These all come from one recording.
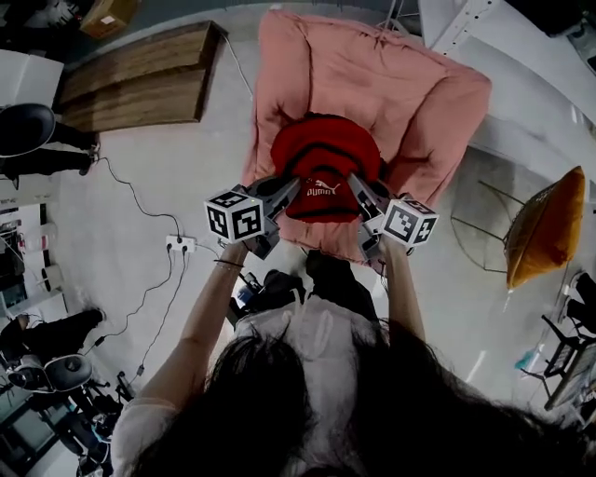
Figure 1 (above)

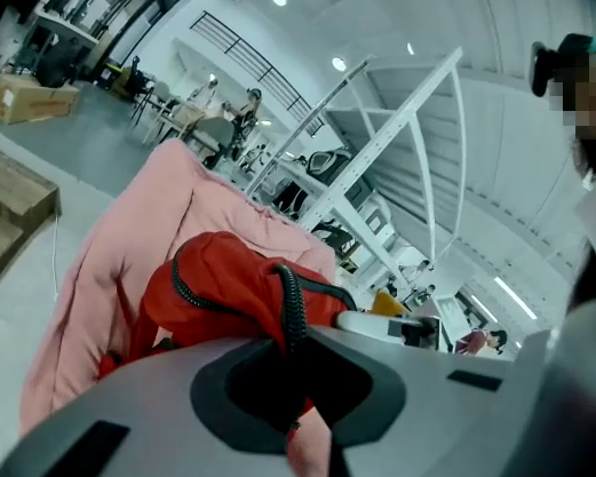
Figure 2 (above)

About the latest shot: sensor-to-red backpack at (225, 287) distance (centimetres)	9.4
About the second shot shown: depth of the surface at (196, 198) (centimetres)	35.5
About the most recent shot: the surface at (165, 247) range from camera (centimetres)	31.9
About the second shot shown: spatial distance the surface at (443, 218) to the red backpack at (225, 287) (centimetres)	212.0
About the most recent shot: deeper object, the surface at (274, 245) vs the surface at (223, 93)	surface at (223, 93)
